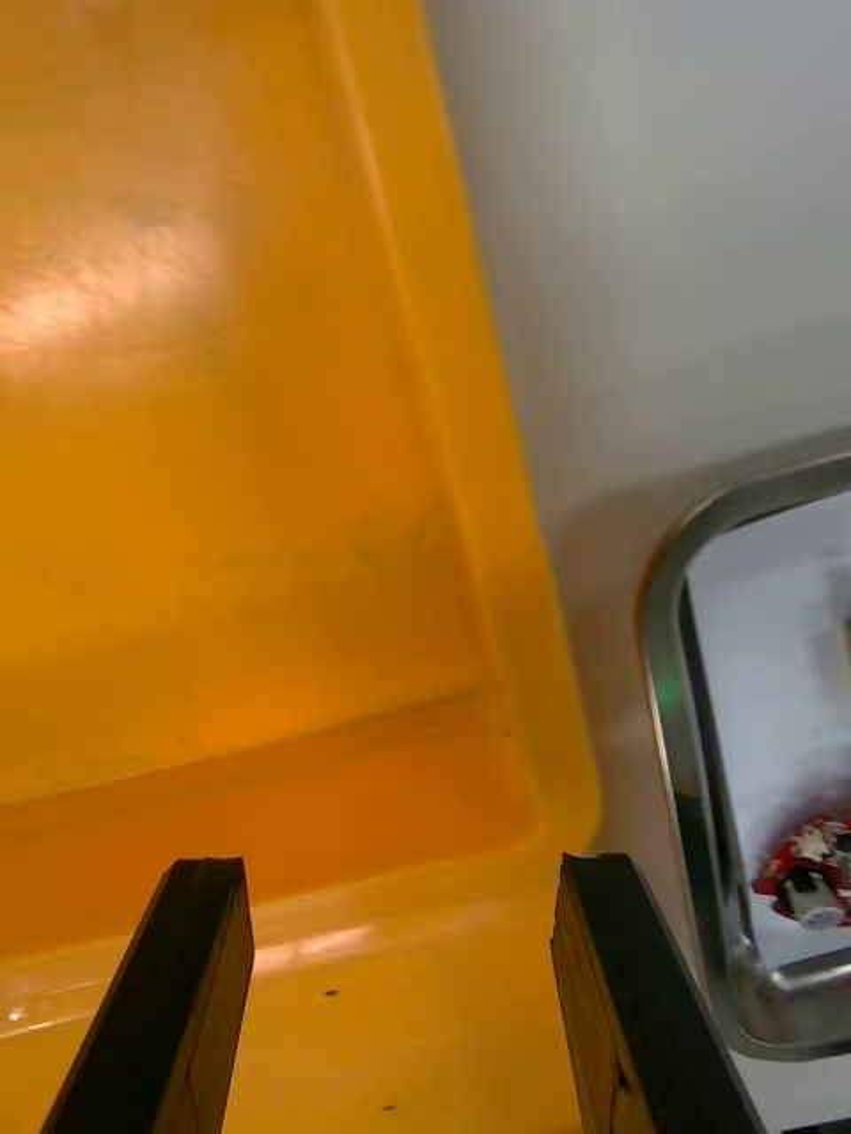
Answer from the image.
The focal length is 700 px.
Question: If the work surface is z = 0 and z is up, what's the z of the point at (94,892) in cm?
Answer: 5.0

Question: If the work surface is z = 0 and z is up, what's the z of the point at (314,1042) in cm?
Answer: 0.0

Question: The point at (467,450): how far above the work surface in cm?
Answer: 6.9

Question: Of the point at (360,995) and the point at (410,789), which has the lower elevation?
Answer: point at (360,995)

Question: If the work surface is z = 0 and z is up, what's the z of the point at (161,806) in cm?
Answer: 1.7

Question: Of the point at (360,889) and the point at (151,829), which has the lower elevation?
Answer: point at (151,829)

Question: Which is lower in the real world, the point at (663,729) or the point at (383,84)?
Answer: point at (663,729)

